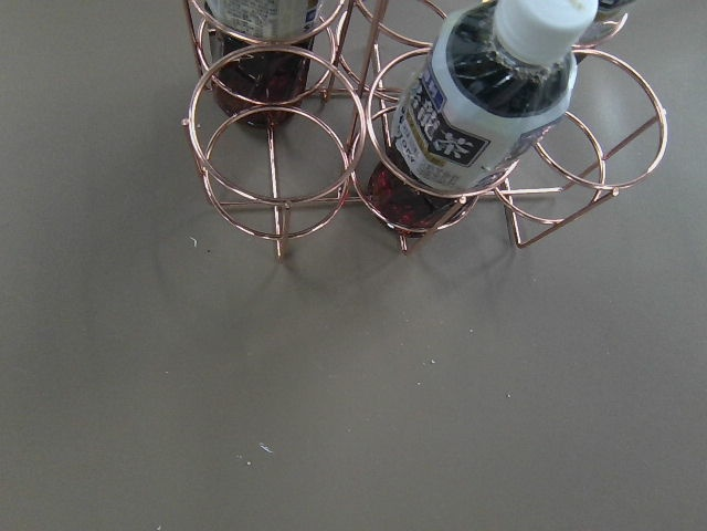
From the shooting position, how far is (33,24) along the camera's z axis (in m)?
0.37

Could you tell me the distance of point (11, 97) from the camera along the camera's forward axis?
35.3cm

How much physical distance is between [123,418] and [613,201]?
0.39m

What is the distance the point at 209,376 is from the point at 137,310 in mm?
64

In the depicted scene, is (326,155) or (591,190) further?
(591,190)

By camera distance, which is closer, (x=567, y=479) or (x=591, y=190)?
(x=567, y=479)

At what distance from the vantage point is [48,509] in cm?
29.9

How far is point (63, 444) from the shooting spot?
0.31 metres

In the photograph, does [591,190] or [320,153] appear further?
[591,190]

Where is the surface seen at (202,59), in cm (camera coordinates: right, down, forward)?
(-9.6, -13.2, 32.5)

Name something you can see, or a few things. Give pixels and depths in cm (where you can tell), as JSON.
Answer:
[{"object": "copper wire rack", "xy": [280, 206]}, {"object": "bottle", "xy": [482, 100], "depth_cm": 20.0}]

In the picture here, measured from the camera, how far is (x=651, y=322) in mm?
393

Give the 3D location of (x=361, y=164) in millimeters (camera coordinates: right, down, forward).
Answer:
(6, -78, 385)

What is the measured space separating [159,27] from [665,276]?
0.43 m

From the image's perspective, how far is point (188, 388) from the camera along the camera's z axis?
328mm

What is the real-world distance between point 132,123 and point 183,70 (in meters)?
0.06

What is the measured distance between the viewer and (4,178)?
340 mm

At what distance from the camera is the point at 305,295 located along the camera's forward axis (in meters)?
0.35
